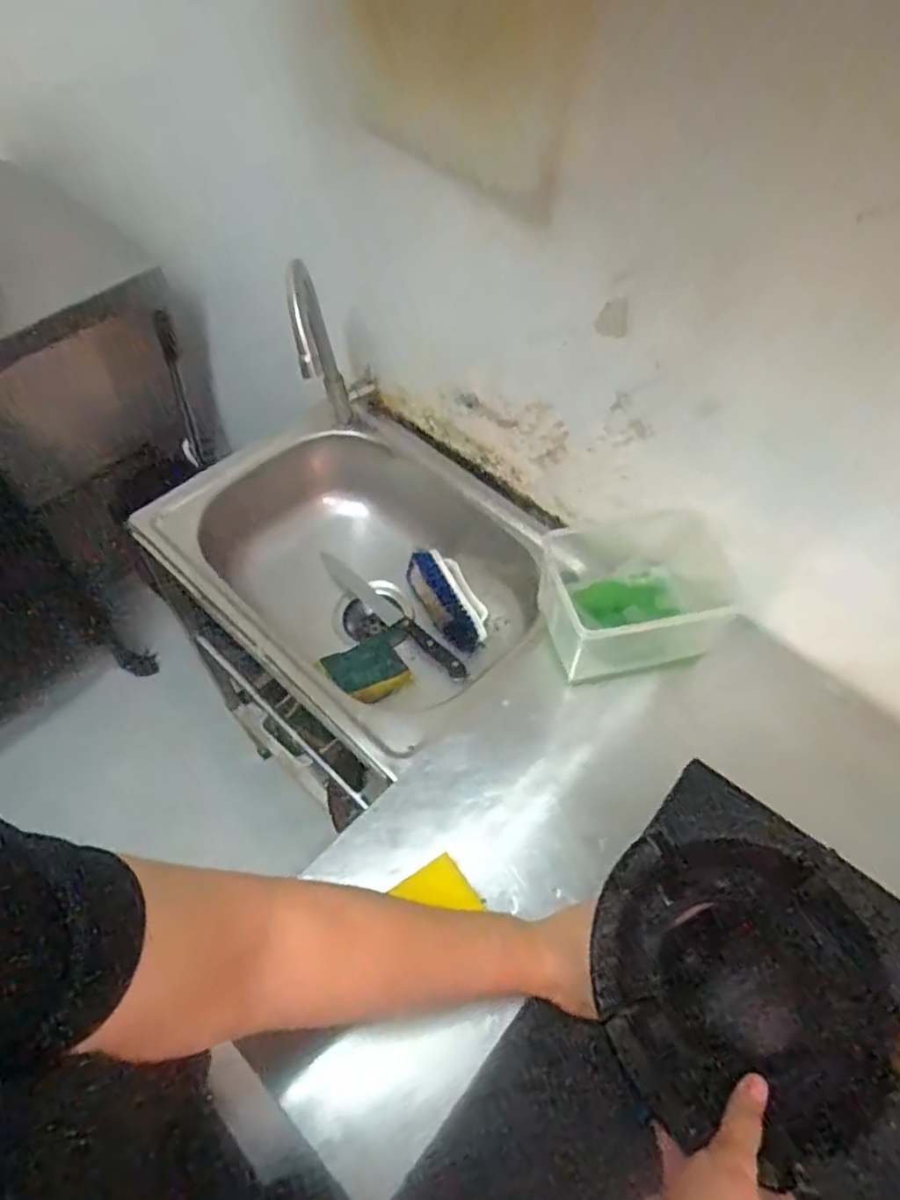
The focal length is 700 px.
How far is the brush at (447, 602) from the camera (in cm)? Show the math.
Opposite edges: (415, 550), (482, 648)
True span parallel to the image plane ≈ 15.6 cm
Span in the image = √((482 - 415)² + (648 - 550)²) = 119 px
Distance from the camera = focal length · true span / span in the image = 700 · 15.6 / 119 = 91.8 cm
